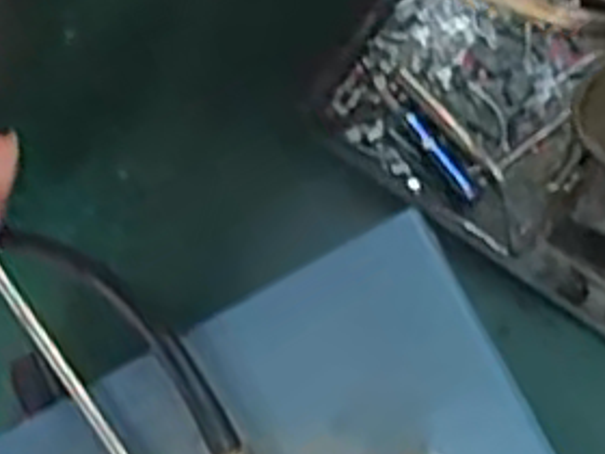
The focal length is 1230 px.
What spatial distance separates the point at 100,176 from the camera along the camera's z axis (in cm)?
32.6

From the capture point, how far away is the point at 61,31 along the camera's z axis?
336 mm

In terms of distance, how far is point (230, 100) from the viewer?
322mm

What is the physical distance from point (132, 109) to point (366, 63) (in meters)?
0.062

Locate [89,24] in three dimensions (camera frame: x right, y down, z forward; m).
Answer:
(-0.056, -0.054, 0.336)

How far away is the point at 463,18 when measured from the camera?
31.3 centimetres

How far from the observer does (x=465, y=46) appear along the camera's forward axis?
31.4cm

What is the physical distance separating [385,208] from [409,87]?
3.2cm

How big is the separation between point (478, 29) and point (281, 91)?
2.09 inches

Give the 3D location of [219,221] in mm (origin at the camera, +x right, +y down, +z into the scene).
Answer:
(-21, -2, 318)

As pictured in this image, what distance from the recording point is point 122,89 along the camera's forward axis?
1.085ft

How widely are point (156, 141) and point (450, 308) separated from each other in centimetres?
11.4

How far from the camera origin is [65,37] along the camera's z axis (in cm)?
33.6

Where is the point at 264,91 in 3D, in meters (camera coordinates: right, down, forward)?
(-0.010, -0.035, 0.319)

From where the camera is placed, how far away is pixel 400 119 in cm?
31.1

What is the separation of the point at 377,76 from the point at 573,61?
0.167 feet

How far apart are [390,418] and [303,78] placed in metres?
0.108

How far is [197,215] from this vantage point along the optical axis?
320 mm
